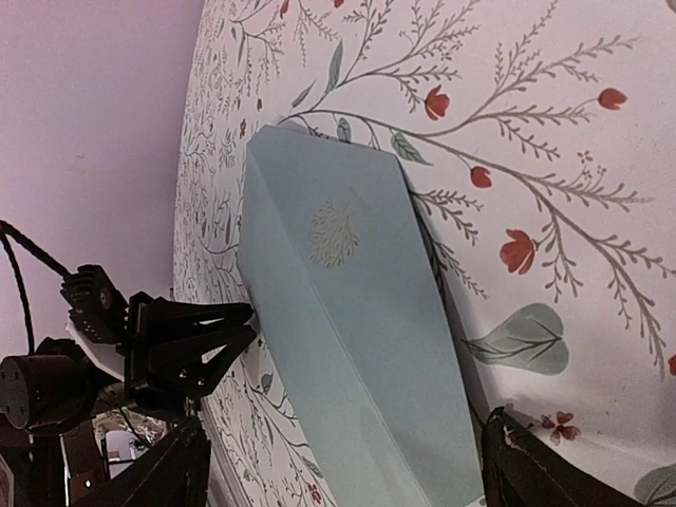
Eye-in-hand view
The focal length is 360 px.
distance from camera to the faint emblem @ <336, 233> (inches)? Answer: 5.6 inches
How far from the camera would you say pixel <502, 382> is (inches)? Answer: 3.6 inches
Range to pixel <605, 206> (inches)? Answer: 2.6 inches
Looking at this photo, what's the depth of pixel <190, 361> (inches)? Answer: 9.3 inches
